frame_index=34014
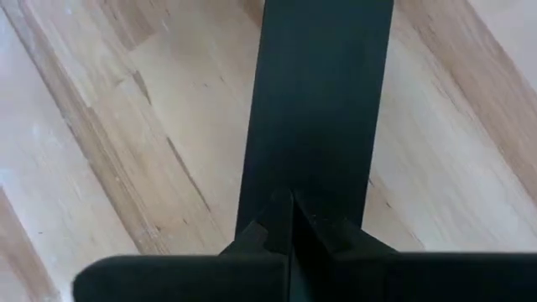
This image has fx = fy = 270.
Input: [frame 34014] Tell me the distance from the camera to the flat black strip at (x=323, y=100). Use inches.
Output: 4.3 inches
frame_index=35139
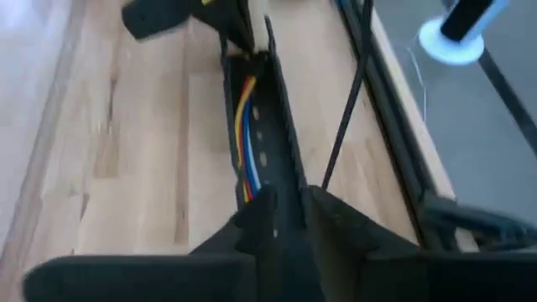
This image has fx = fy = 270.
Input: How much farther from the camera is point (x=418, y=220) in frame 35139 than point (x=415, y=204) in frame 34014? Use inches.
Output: 3.1 inches
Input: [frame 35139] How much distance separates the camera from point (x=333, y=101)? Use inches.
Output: 11.5 inches
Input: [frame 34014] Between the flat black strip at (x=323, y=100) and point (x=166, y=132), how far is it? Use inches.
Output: 4.3 inches
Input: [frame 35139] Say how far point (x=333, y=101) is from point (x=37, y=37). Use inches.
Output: 14.8 inches
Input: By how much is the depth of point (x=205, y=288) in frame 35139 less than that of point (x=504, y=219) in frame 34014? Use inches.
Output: 4.1 inches
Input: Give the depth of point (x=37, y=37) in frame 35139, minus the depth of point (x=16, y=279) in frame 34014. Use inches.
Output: 6.0 inches
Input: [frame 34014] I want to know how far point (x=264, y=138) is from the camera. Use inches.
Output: 4.4 inches
